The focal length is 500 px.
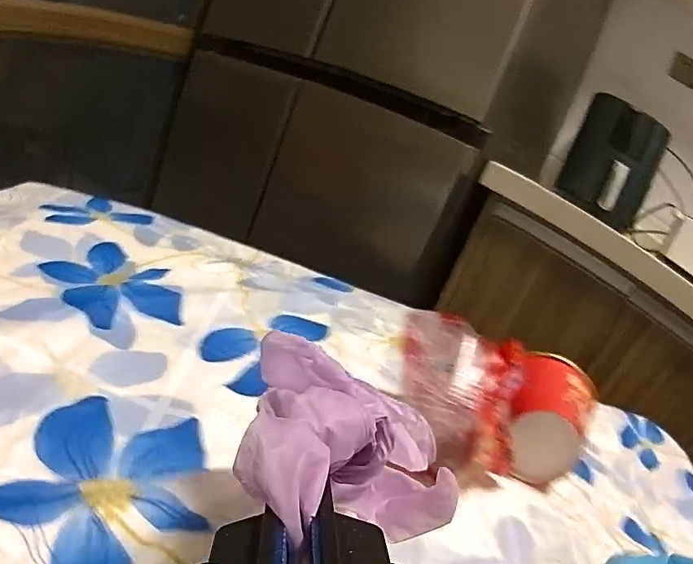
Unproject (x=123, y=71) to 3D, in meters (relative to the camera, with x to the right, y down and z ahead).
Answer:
(-0.503, -0.516, 1.013)

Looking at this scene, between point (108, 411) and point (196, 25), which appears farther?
point (196, 25)

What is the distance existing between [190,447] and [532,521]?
192 millimetres

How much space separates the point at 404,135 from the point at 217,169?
0.442m

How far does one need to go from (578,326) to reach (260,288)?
686mm

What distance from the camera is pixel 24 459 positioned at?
149 mm

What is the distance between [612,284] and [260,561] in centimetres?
88.4

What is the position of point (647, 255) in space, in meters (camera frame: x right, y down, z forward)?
(0.528, -0.066, 0.756)

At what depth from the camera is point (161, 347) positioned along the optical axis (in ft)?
0.834

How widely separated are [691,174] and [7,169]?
5.572 feet

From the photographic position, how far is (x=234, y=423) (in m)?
0.224

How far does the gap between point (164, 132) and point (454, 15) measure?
2.556 ft

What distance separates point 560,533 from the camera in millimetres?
241

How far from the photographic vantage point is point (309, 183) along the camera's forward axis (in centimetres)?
94.3

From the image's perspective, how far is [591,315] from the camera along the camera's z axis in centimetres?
83.1

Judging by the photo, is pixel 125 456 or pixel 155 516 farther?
pixel 125 456

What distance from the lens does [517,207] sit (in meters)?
0.879

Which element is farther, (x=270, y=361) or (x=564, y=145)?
(x=564, y=145)

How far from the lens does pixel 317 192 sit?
93.7cm

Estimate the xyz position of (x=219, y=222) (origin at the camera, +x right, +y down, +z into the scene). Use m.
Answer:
(-0.278, -0.136, 1.076)

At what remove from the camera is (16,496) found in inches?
5.25

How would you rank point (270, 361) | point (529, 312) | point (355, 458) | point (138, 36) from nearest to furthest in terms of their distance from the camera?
point (355, 458), point (270, 361), point (529, 312), point (138, 36)

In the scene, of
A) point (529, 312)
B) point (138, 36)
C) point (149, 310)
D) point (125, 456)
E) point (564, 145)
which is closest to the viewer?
point (125, 456)
